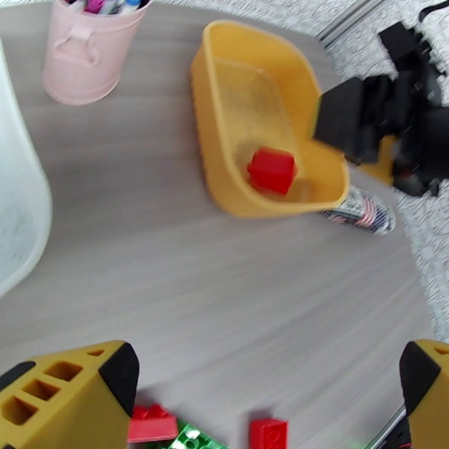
Operator: Before approaching the white plastic tub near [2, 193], how far must I move horizontally and vertically to be lined up? (in centimetres) No need to be exact.
Robot: That's 21 cm to the left and 2 cm up.
Operator: How far ahead along the tool axis is the white plastic tub from the TCP? (in centimetres) No need to be exact.
Robot: I'd say 12 cm.
